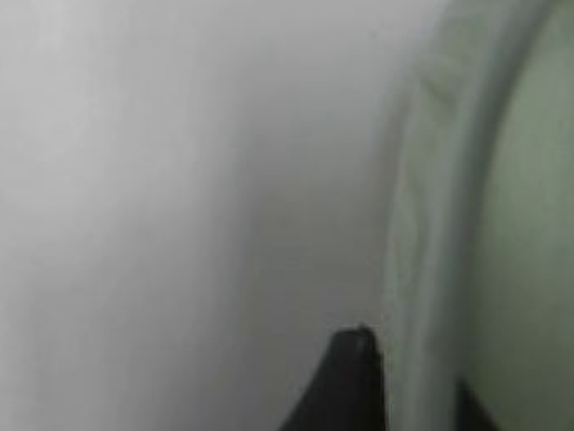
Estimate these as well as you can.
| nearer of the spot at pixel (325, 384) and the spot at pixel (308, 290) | The spot at pixel (325, 384). |
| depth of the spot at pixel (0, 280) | 202 mm. |
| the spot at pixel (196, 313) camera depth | 208 mm. |
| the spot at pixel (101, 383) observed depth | 209 mm. |
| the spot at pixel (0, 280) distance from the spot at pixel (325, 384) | 124 mm. |
